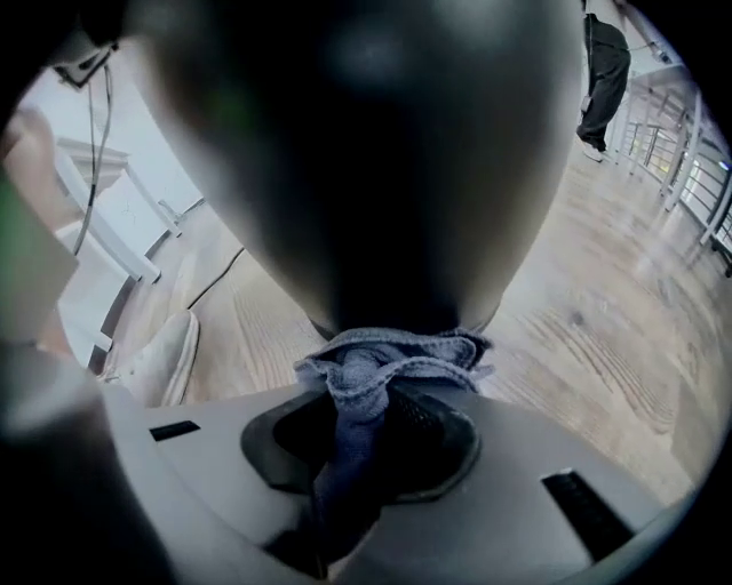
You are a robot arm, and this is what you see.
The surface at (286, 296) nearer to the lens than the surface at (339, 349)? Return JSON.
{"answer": false}
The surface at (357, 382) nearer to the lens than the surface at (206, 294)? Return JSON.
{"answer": true}
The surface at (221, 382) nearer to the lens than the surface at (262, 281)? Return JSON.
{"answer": true}
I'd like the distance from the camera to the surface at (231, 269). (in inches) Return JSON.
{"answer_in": 10}
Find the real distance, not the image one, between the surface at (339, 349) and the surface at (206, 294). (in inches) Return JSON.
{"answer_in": 12}
